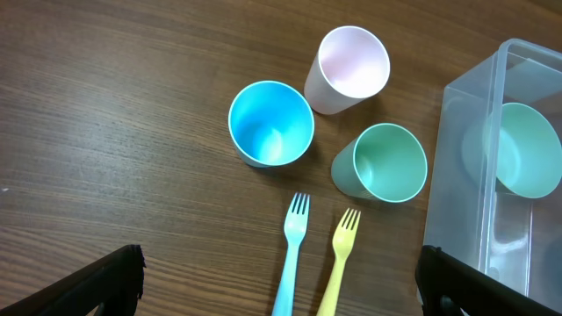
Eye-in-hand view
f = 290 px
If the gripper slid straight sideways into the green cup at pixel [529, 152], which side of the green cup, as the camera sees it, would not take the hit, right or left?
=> right
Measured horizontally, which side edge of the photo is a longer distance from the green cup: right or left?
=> left
